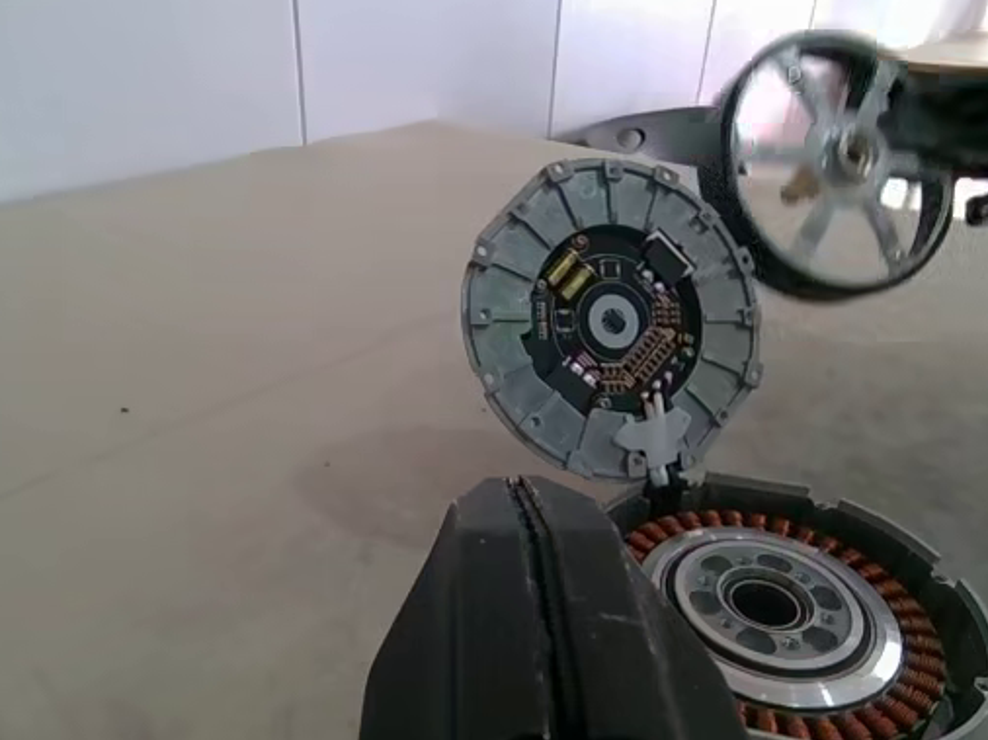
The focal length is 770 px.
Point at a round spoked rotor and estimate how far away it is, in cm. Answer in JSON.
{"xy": [840, 215], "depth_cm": 23.6}
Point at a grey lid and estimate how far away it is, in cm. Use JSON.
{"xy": [610, 313], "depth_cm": 21.1}
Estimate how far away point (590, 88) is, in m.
0.948
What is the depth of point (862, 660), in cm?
16.6
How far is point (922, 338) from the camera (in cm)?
36.1
